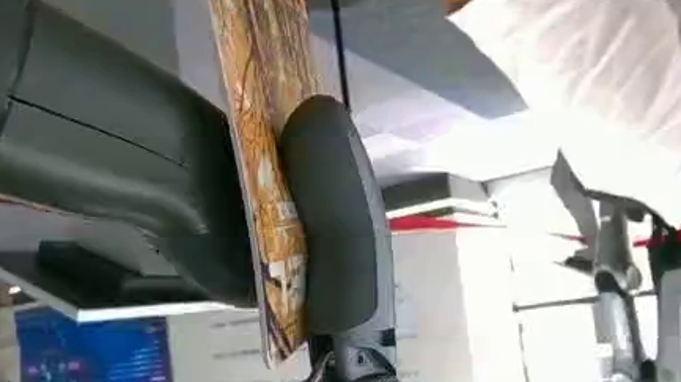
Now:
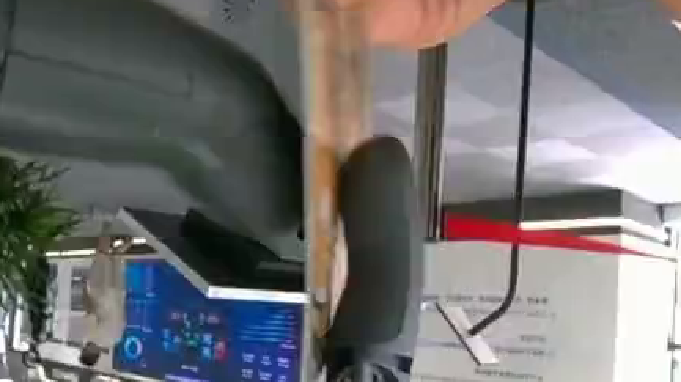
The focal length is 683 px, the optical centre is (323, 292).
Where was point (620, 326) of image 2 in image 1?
[468, 298]
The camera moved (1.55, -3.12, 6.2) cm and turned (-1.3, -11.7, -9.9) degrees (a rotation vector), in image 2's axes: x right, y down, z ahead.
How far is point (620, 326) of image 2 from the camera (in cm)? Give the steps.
Match in image 1: (468, 298)
Lens distortion: small
With the camera's turn undone = (468, 298) rotated by (1.3, 11.7, 9.9) degrees = (620, 322)
Disparity in y = 322 - 326 = -4 px, too small to triangulate
Depth ≈ 479.1 cm
